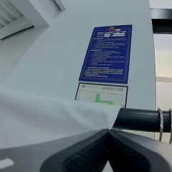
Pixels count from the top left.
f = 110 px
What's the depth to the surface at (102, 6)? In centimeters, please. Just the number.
85.5
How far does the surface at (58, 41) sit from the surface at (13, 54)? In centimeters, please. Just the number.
76.2
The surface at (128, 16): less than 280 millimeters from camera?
nope
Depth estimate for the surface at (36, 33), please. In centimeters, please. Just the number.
119.1
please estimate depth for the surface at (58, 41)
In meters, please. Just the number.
0.929
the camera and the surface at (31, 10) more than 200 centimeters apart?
nope
